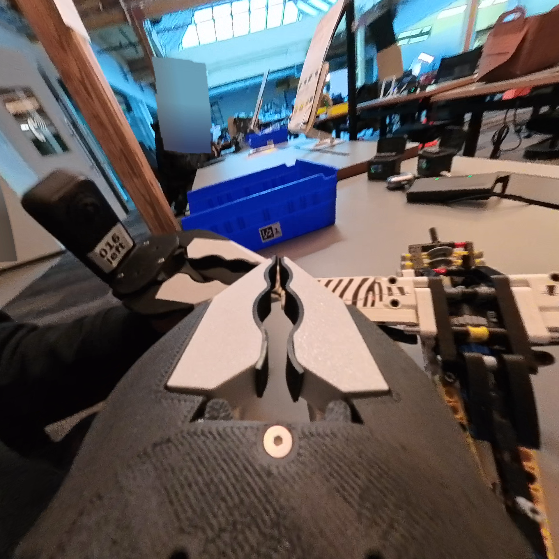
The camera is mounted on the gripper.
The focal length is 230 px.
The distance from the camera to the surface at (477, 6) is 182.0 in.
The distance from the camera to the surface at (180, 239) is 9.0 in.
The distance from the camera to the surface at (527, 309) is 4.9 in.
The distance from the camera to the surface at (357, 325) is 3.3 in.
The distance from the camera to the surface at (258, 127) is 86.6 in.
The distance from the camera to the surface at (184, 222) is 14.8 in.
